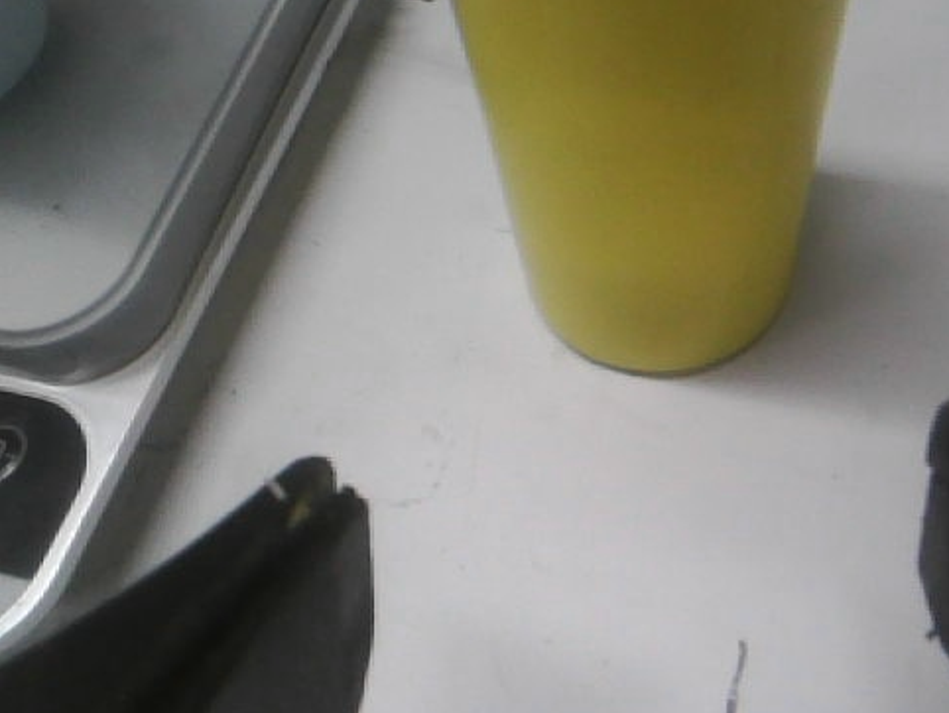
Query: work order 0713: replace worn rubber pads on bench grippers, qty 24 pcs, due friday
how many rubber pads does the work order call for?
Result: it calls for 24 pcs.
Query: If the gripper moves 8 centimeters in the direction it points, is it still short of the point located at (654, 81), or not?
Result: no
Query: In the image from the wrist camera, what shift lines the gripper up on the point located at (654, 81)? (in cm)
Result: 0.2 centimeters right; 4.6 centimeters up
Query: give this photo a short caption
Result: gripper approaching a yellow container
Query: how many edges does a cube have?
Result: a cube has 12 edges.
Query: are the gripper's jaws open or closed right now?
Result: open, spread apart
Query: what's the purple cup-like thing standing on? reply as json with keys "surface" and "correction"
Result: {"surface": "a white tabletop", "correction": "the cup-like thing is yellow, not purple"}
